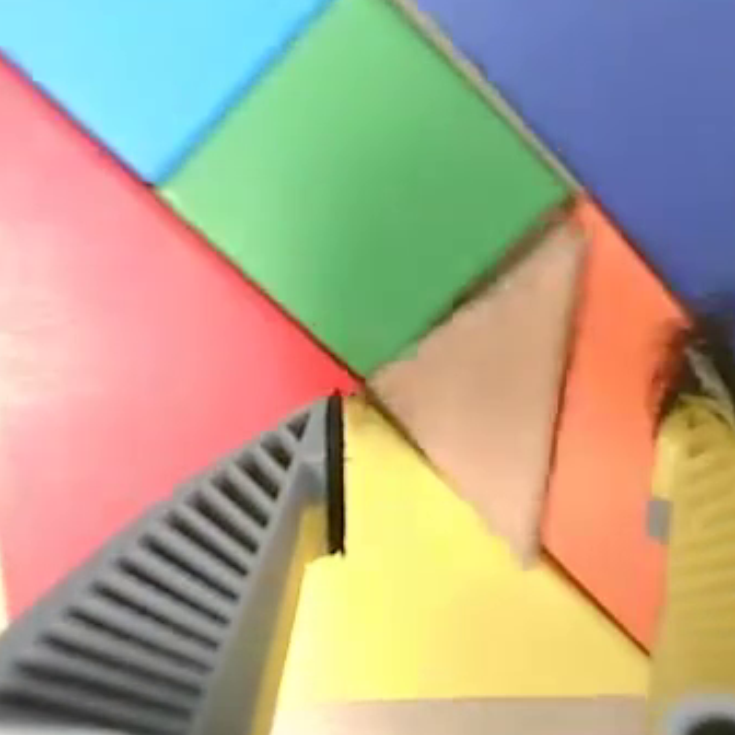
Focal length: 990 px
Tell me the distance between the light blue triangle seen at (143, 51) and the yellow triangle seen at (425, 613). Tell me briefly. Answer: My estimate is 8.5 cm.
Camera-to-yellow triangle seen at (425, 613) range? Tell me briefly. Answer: I'd say 14.1 cm.
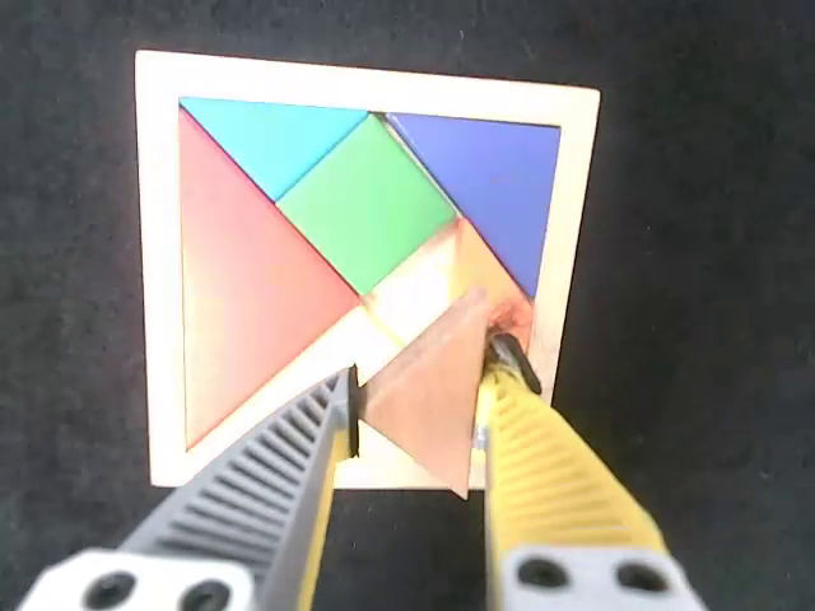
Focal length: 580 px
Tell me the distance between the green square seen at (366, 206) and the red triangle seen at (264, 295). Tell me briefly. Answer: My estimate is 3.8 cm.
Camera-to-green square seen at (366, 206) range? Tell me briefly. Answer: I'd say 15.8 cm.
